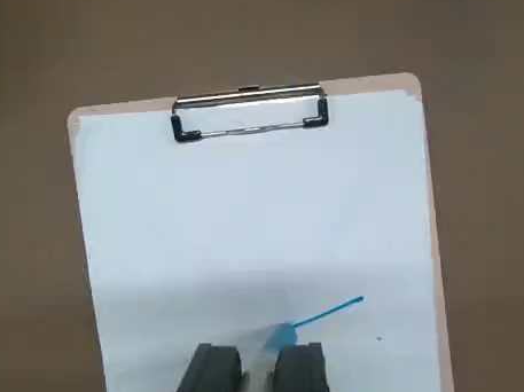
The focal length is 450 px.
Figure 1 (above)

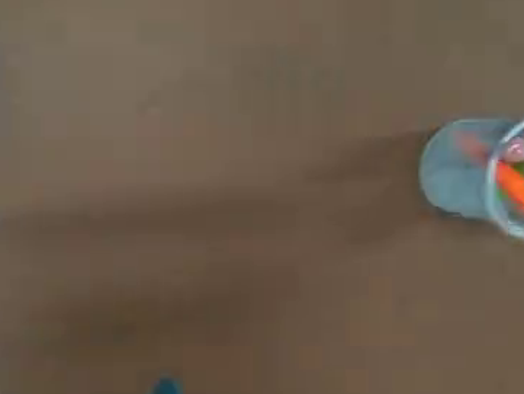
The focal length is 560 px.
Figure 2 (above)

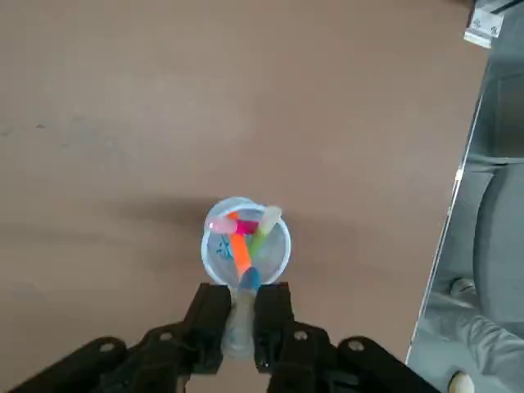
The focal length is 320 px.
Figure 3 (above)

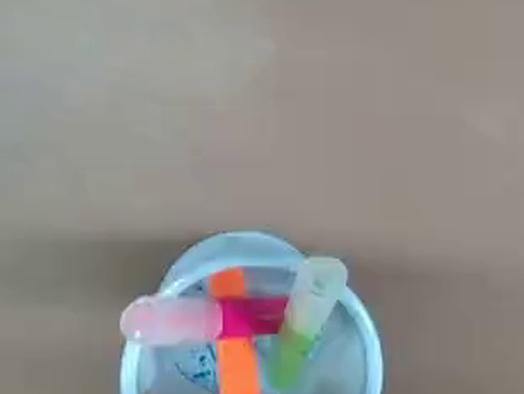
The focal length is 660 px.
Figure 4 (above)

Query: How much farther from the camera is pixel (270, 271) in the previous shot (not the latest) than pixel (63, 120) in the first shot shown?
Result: 1.9 inches
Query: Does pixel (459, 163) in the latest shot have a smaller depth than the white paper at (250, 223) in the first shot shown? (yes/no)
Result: no
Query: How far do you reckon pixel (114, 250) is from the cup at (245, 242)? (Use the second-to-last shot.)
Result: roughly 6.5 inches
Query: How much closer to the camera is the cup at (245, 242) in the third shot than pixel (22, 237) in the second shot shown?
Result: 3.5 inches
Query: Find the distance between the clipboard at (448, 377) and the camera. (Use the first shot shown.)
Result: roughly 11.1 inches
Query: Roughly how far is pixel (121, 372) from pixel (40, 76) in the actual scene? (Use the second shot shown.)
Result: roughly 9.8 inches
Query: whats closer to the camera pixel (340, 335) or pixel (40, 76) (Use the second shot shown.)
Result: pixel (40, 76)
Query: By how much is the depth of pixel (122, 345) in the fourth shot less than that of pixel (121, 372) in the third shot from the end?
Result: 5.7 inches
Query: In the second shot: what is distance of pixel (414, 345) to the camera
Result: roughly 21.0 inches
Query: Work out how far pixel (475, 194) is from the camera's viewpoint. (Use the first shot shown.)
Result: roughly 11.3 inches
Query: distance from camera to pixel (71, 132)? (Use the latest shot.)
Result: roughly 12.2 inches
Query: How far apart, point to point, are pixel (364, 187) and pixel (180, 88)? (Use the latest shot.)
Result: roughly 3.8 inches
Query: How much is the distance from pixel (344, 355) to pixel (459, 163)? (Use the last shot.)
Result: roughly 5.2 inches
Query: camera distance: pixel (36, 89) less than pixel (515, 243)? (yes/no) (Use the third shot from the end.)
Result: yes
